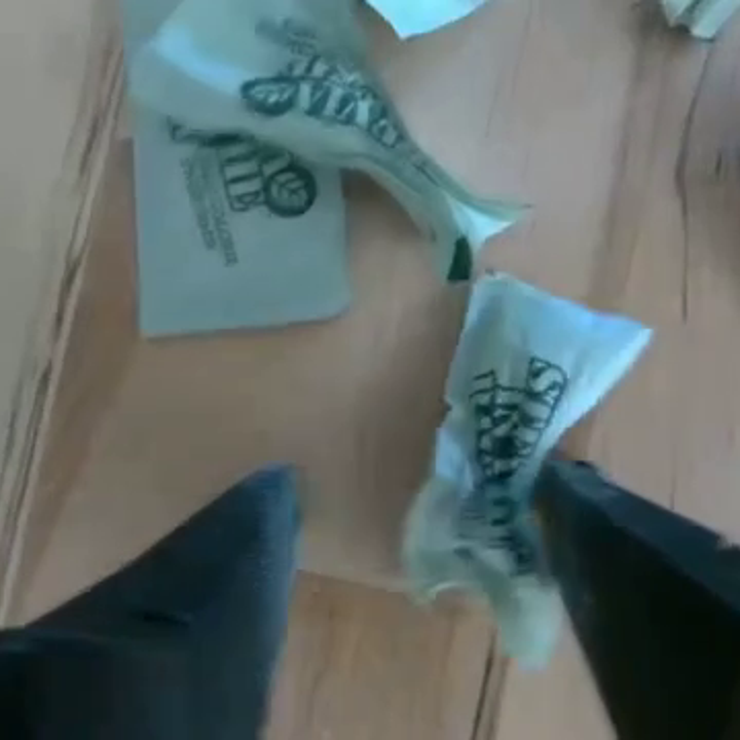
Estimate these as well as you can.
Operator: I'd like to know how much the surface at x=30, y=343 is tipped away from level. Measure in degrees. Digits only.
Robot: 0
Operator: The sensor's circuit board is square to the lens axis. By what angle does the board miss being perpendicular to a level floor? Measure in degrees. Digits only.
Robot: 87
